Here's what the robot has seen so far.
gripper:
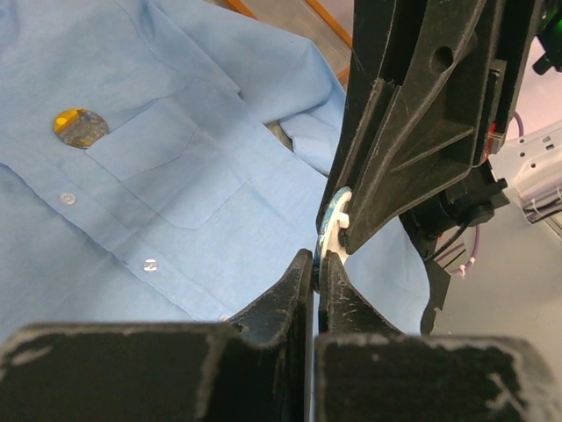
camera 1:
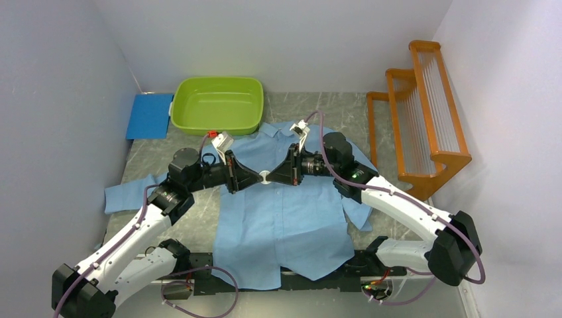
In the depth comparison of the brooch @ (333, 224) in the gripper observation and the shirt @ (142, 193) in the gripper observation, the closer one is the brooch.
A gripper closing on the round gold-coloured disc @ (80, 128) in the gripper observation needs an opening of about 1.7 inches.
